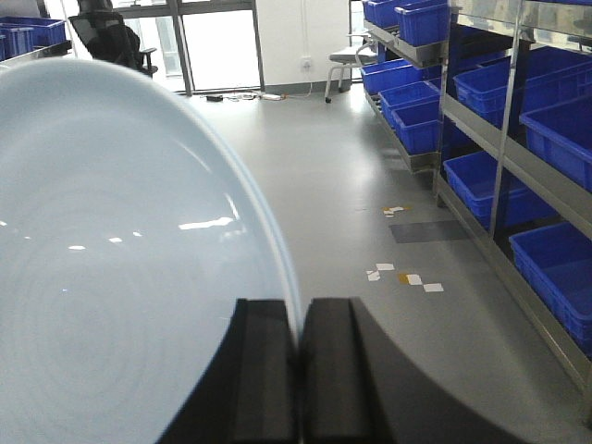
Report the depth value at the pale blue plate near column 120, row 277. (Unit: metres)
0.15m
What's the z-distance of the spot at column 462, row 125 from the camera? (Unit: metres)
1.91m
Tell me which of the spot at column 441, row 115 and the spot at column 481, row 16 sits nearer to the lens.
The spot at column 481, row 16
